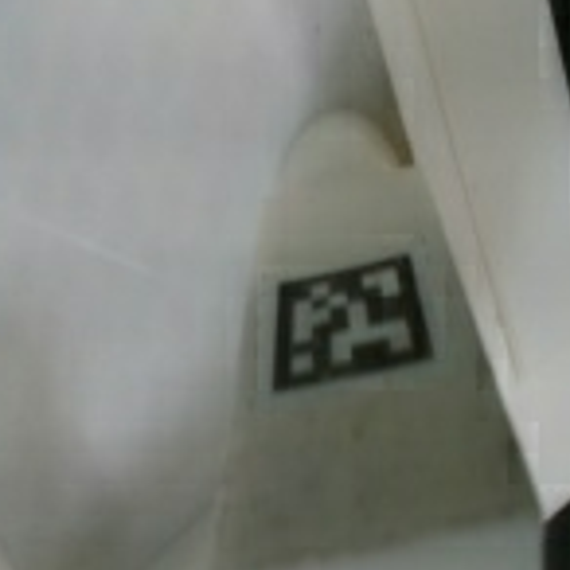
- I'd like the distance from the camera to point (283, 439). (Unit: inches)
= 2.8
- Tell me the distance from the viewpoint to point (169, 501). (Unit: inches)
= 6.3
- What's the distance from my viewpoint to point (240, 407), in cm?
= 7.7
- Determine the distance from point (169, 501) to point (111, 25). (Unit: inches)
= 2.6
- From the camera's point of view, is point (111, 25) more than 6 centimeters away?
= yes
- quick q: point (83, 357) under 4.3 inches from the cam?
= no
